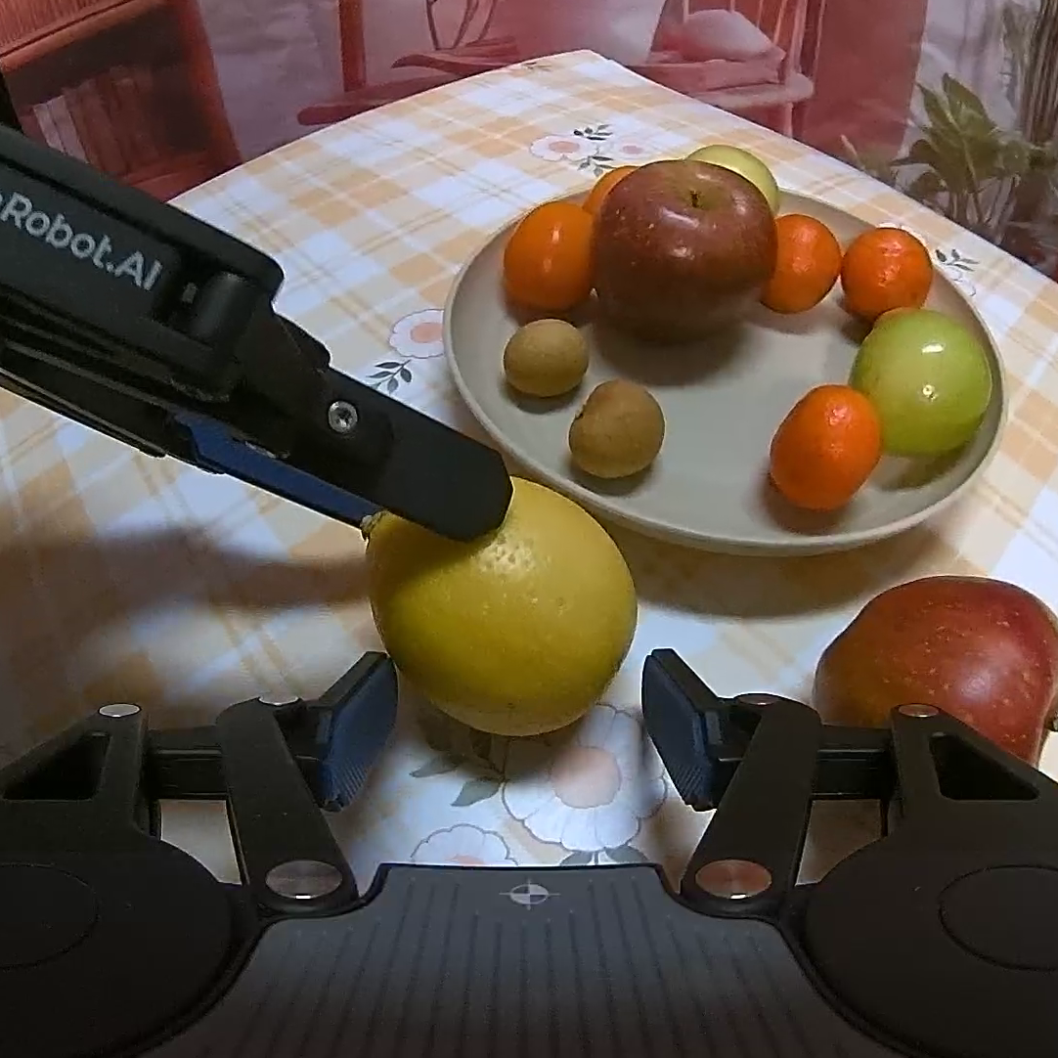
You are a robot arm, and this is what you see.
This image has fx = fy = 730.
Can the hand, opened 2.2cm, get around the lemon?
A: Yes
B: No
B
Distance of the lemon from the lens?
A: 8.0cm
B: 12.3cm
C: 3.4cm
D: 5.2cm
B
What's the range from the camera to the plate?
A: 16.2cm
B: 24.0cm
B
Need depth of the red apple located at [686, 237] from the camera.
A: 21.4cm
B: 10.3cm
A
